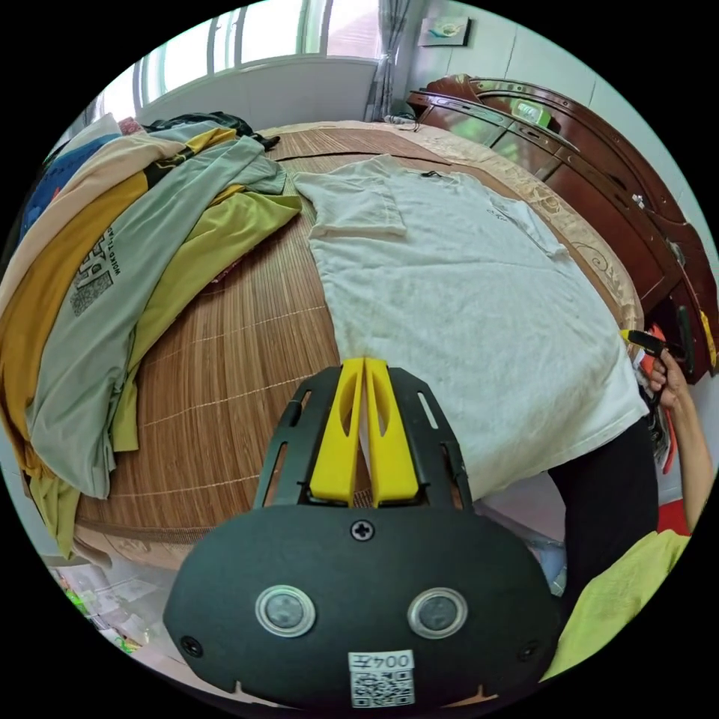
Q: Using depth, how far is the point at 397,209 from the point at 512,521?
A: 100.3 cm
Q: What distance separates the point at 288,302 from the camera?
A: 27.2 cm
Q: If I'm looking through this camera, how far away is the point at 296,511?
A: 5.0 cm
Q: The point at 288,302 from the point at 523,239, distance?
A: 59.7 cm
